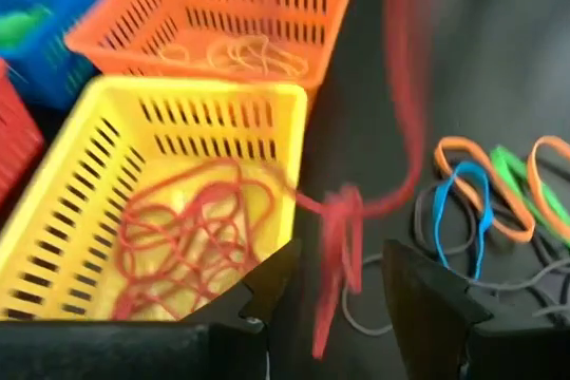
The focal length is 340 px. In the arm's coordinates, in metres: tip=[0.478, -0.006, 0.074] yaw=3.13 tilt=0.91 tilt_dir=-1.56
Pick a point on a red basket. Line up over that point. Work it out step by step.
Red basket: at (8, 138)
Spot straight below the gripper: (340, 310)
Offset right in the image ≈ -0.193 m
Offset up in the image ≈ 0.091 m
Image right, in the arm's axes = (cos(yaw), sin(yaw)) = (cos(3.13), sin(3.13)) = (-1.000, 0.012)
Image up, in the arm's axes = (-sin(yaw), cos(yaw)) = (-0.012, -1.000)
Move = offset right × image right + offset up × image up = -0.193 × (-1.000, 0.012) + 0.091 × (-0.012, -1.000) = (0.192, -0.093) m
New position = tip + move = (0.478, -0.006) + (0.192, -0.093) = (0.670, -0.099) m
Length of the move = √(0.192² + (-0.093)²) = 0.213 m
Lined up already (within 0.02 m)? 0.213 ≥ 0.02, so no
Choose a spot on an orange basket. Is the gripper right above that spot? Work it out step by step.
Orange basket: at (126, 31)
Spot straight below the gripper: (340, 310)
Offset right in the image ≈ -0.141 m
Offset up in the image ≈ 0.174 m
Image right, in the arm's axes = (cos(yaw), sin(yaw)) = (cos(3.13), sin(3.13)) = (-1.000, 0.012)
Image up, in the arm's axes = (-sin(yaw), cos(yaw)) = (-0.012, -1.000)
Move = offset right × image right + offset up × image up = -0.141 × (-1.000, 0.012) + 0.174 × (-0.012, -1.000) = (0.139, -0.176) m
New position = tip + move = (0.478, -0.006) + (0.139, -0.176) = (0.617, -0.182) m
Length of the move = √(0.139² + (-0.176)²) = 0.224 m
Lined up (within 0.02 m)? 0.224 ≥ 0.02, so no
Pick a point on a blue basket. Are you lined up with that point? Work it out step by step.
Blue basket: at (51, 72)
Spot straight below the gripper: (340, 310)
Offset right in the image ≈ -0.183 m
Offset up in the image ≈ 0.140 m
Image right, in the arm's axes = (cos(yaw), sin(yaw)) = (cos(3.13), sin(3.13)) = (-1.000, 0.012)
Image up, in the arm's axes = (-sin(yaw), cos(yaw)) = (-0.012, -1.000)
Move = offset right × image right + offset up × image up = -0.183 × (-1.000, 0.012) + 0.140 × (-0.012, -1.000) = (0.181, -0.142) m
New position = tip + move = (0.478, -0.006) + (0.181, -0.142) = (0.659, -0.148) m
Length of the move = √(0.181² + (-0.142)²) = 0.230 m
Lined up (within 0.02 m)? 0.230 ≥ 0.02, so no
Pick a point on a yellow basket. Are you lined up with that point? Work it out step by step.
Yellow basket: at (149, 125)
Spot straight below the gripper: (340, 310)
Offset right in the image ≈ -0.109 m
Offset up in the image ≈ 0.097 m
Image right, in the arm's axes = (cos(yaw), sin(yaw)) = (cos(3.13), sin(3.13)) = (-1.000, 0.012)
Image up, in the arm's axes = (-sin(yaw), cos(yaw)) = (-0.012, -1.000)
Move = offset right × image right + offset up × image up = -0.109 × (-1.000, 0.012) + 0.097 × (-0.012, -1.000) = (0.108, -0.098) m
New position = tip + move = (0.478, -0.006) + (0.108, -0.098) = (0.586, -0.104) m
Length of the move = √(0.108² + (-0.098)²) = 0.146 m
Lined up (within 0.02 m)? 0.146 ≥ 0.02, so no
